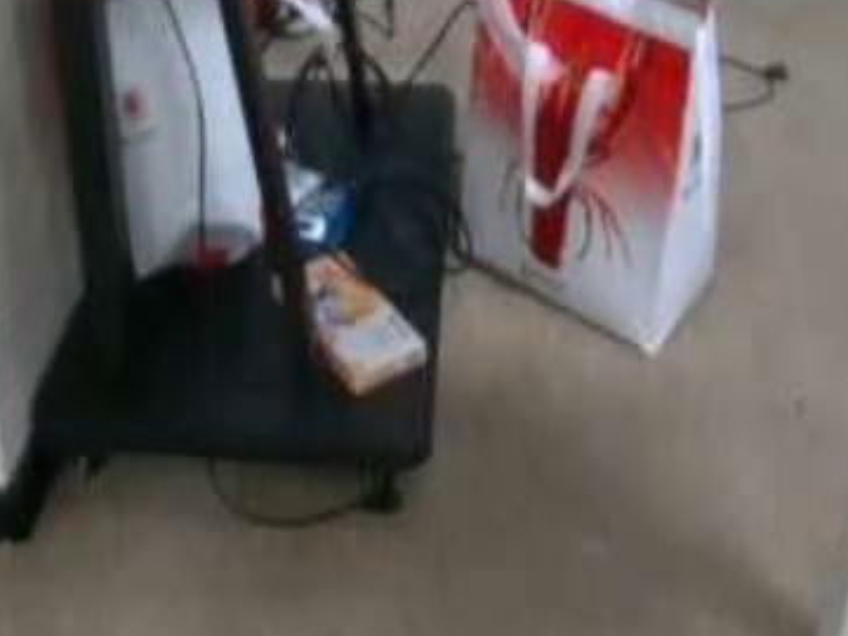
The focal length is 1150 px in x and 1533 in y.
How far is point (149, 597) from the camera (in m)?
1.12
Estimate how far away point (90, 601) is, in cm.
112.1
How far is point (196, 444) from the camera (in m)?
1.17
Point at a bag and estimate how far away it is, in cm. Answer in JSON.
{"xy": [594, 126], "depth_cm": 129.2}
